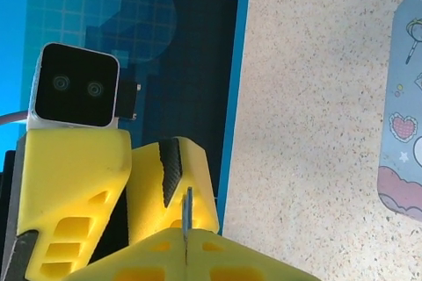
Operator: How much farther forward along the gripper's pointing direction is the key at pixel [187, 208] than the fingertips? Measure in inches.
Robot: 0.4
